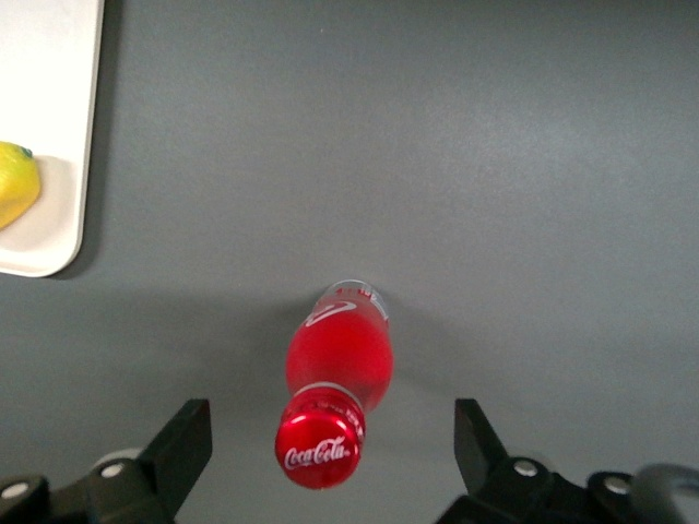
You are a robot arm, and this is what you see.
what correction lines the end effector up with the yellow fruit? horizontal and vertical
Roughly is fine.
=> left: 0.21 meters, up: 0.09 meters
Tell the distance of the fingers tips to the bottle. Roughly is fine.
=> 0.02 meters
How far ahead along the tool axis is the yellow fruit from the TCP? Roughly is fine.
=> 0.13 meters
